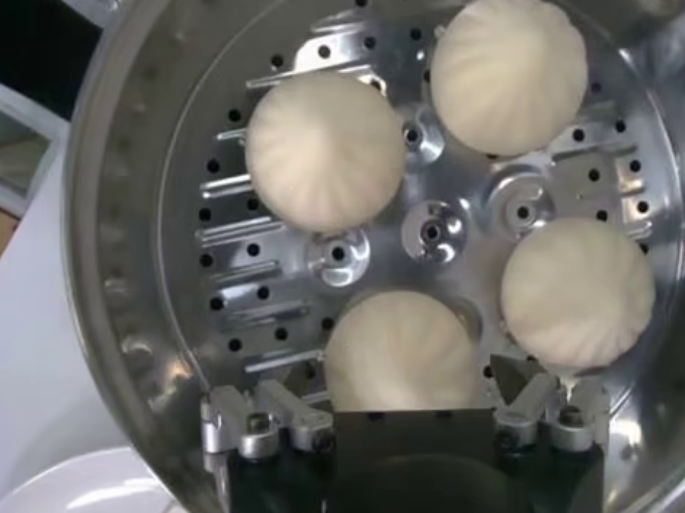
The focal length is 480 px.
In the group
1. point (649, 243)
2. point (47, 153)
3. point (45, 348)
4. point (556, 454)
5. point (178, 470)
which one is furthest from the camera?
point (47, 153)

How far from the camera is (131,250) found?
0.722 ft

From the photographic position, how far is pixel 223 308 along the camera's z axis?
0.833ft

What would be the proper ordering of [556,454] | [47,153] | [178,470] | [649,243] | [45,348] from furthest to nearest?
1. [47,153]
2. [45,348]
3. [649,243]
4. [178,470]
5. [556,454]

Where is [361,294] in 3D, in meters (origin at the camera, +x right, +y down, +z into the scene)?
(0.010, 0.020, 0.253)

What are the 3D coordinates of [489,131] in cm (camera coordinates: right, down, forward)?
(7.1, -6.0, 22.6)

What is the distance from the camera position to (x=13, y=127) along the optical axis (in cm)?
95.3

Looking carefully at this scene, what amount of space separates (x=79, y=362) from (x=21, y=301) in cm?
6.7

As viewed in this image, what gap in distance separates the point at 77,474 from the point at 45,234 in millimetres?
190

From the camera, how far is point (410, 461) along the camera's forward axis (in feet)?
0.43

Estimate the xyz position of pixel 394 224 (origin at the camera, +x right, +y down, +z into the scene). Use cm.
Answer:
(2.8, -1.7, 25.2)

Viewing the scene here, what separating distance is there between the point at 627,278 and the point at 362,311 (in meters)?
0.13

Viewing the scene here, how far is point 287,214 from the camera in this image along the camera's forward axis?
22.4 centimetres

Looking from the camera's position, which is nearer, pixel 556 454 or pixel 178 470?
pixel 556 454

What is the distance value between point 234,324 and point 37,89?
78.5 cm

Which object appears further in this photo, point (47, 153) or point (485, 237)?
point (47, 153)

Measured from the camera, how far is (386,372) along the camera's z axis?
9.10 inches

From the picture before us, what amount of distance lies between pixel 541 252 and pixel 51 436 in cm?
40.8

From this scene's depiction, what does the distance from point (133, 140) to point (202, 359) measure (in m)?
0.11

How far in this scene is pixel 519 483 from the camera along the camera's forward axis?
0.12 meters

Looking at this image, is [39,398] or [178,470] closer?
[178,470]

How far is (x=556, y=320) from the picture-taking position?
0.696 feet

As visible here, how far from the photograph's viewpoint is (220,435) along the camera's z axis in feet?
0.54
